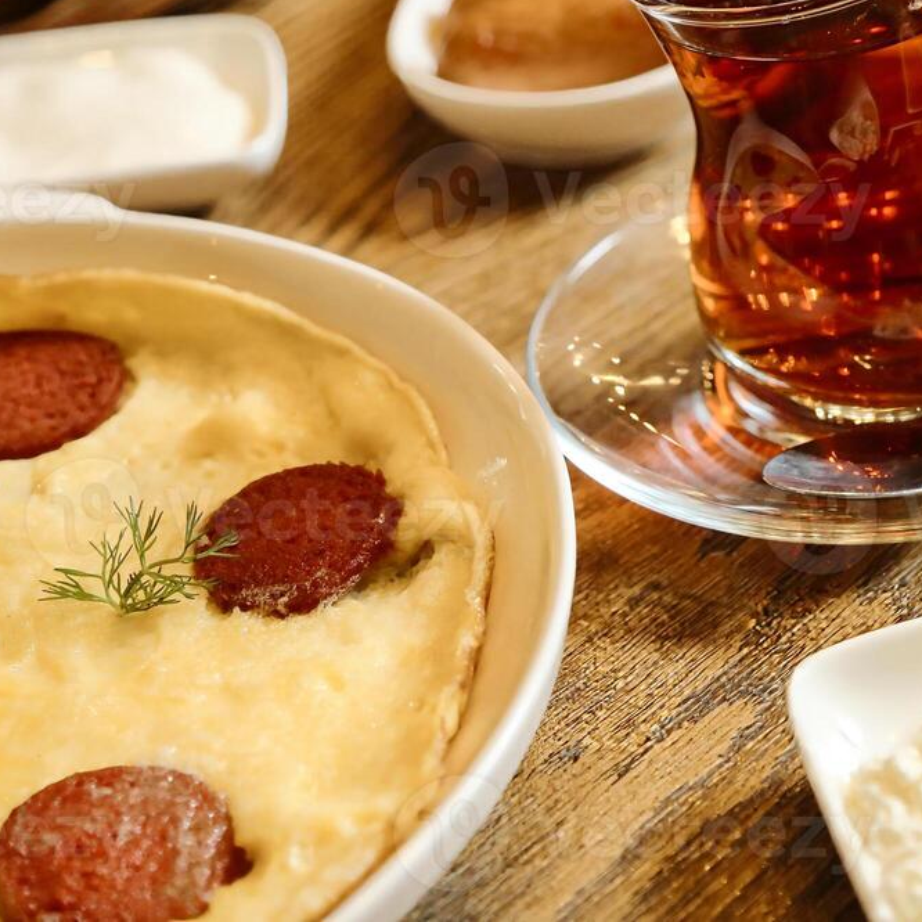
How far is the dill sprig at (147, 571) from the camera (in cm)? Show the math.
Edges: (41, 595), (237, 540)
True span ≈ 3.0 cm
Span in pixels = √((237 − 41)² + (595 − 540)²) = 204 px
Focal length ≈ 3270 px
Depth = focal length × true span ÷ span in pixels = 3270 × 3.0 ÷ 204 = 48.1 cm
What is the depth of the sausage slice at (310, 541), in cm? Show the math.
Edges: (210, 600), (401, 501)
True span ≈ 3.2 cm
Span in pixels = √((401 − 210)² + (600 − 501)²) = 215 px
Depth = focal length × true span ÷ span in pixels = 3270 × 3.2 ÷ 215 = 48.7 cm
